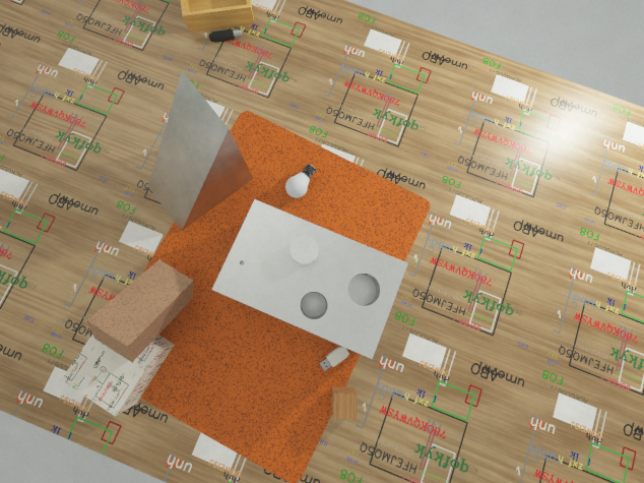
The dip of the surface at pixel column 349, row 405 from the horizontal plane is 0°.
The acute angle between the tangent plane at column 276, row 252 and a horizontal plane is 0°.
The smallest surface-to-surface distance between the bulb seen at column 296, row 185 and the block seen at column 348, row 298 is 0.036 m.
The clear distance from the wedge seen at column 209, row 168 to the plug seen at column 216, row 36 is 0.153 m.
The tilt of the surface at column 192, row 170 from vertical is 42°.
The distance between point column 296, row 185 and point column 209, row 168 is 0.115 m.
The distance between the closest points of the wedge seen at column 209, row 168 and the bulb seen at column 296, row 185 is 0.050 m.
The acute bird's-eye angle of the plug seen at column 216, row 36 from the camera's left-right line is 11°.
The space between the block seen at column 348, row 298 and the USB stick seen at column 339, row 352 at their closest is 0.004 m.
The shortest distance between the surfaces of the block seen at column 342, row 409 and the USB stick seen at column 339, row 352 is 0.023 m.
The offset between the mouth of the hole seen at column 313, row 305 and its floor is 0.047 m.
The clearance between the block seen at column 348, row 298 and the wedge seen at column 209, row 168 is 0.051 m.
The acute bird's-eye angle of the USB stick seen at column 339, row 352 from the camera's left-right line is 34°.
